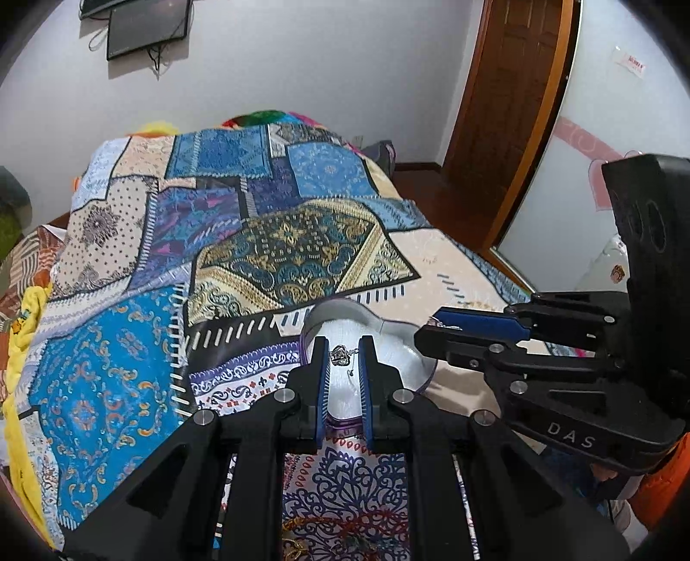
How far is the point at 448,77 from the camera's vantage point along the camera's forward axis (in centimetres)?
148.1

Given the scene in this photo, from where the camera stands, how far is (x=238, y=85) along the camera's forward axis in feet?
3.250

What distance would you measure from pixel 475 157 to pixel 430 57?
2.762 feet

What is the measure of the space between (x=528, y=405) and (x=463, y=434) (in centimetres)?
3.0

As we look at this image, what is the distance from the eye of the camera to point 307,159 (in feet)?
2.014

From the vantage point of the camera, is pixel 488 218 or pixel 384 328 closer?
pixel 384 328

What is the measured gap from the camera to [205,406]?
6.36 inches

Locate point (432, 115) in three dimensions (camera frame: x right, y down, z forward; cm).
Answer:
(68.4, -128.3, 171.8)

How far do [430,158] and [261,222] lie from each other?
86.67 inches

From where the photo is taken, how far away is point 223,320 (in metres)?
0.207

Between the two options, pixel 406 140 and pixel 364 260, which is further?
pixel 406 140

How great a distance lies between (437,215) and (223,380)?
172.8cm

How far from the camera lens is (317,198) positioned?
54.6 cm

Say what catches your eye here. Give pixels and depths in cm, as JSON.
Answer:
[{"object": "patchwork bedspread", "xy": [259, 242], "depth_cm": 26.6}, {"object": "wooden door", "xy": [509, 108], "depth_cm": 127.8}, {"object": "heart-shaped tin box", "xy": [345, 313], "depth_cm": 21.1}, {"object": "small silver crown pendant", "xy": [340, 356], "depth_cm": 18.9}]

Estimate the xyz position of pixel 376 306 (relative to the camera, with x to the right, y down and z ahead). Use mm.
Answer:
(29, 26, 247)

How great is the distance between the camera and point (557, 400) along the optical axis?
67mm

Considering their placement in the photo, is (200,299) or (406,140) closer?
(200,299)

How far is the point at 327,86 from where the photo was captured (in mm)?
1228
